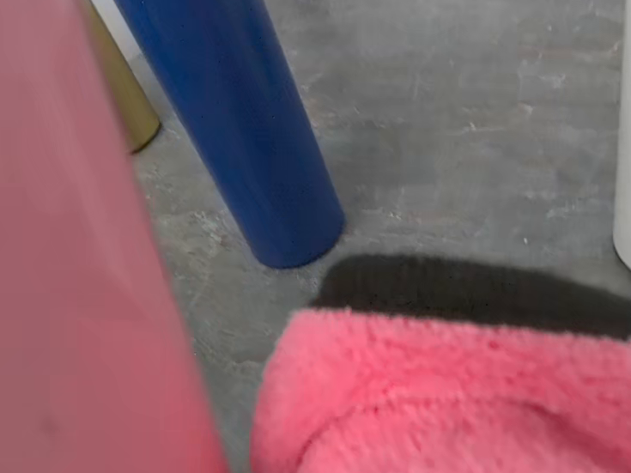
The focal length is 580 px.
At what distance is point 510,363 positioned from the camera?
0.213 feet

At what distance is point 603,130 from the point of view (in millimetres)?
351

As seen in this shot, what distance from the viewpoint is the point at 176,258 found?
0.406 metres

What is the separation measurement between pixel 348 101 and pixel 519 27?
154 mm

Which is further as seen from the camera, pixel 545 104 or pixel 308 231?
pixel 545 104

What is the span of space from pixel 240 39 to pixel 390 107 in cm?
19.2

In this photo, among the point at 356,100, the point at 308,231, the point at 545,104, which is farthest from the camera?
the point at 356,100

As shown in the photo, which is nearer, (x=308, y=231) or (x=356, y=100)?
(x=308, y=231)

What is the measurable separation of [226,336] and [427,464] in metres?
0.291

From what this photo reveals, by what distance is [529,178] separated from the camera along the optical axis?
0.346 meters

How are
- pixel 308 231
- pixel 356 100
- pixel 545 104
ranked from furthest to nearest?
pixel 356 100
pixel 545 104
pixel 308 231

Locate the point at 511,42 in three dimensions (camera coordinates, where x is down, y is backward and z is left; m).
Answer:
(-0.147, -0.445, -0.159)

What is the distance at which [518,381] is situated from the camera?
65mm

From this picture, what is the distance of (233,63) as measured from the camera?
10.80 inches

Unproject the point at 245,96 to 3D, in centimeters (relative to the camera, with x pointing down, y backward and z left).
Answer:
(-6.6, -28.6, 3.4)

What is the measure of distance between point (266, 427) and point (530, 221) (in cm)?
28.4

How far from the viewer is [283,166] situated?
31.8cm

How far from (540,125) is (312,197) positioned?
16.3 centimetres

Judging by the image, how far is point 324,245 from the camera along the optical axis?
0.359 meters

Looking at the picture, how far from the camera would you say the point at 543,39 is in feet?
1.421

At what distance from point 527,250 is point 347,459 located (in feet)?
0.893

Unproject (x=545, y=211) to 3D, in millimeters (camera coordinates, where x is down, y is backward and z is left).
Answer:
(-14, -327, -136)
